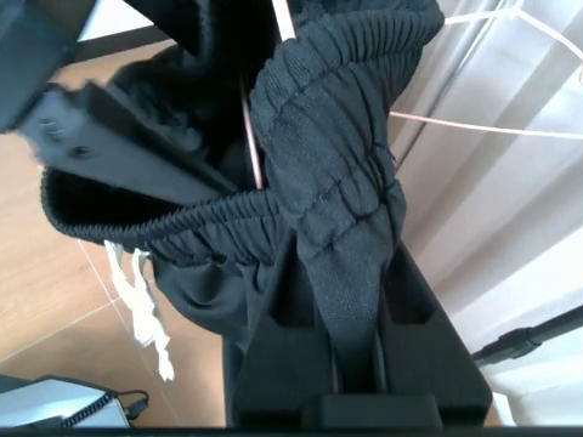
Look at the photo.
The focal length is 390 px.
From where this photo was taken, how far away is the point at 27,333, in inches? 46.0 in
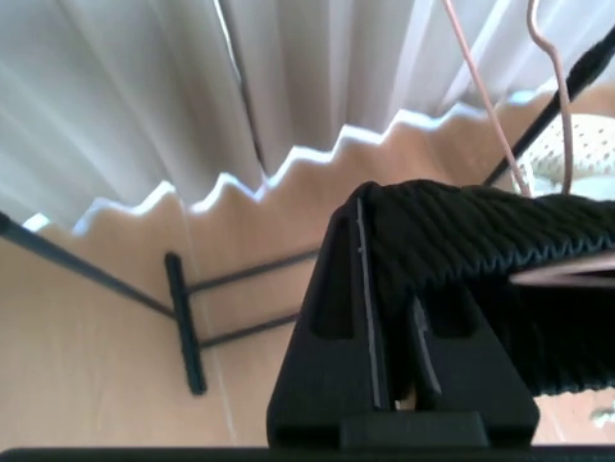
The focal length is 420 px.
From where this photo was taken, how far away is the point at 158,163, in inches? 48.1 in
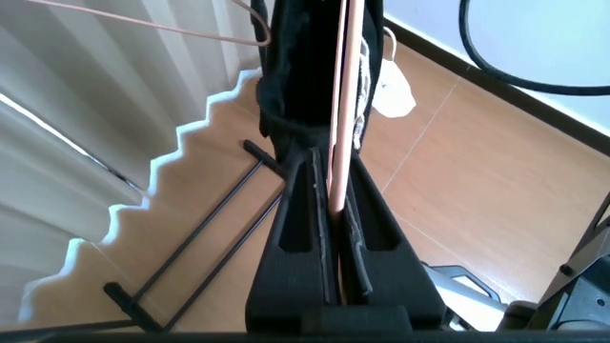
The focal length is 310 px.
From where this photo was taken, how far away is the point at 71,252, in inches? 47.8 in
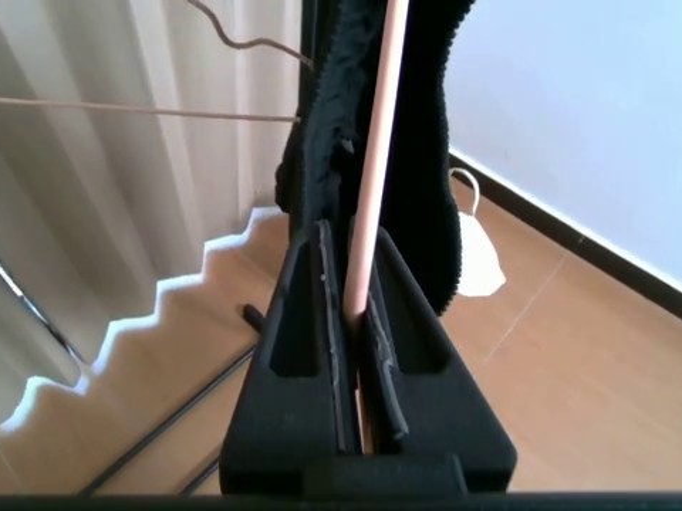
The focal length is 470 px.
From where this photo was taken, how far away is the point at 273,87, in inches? 49.5 in
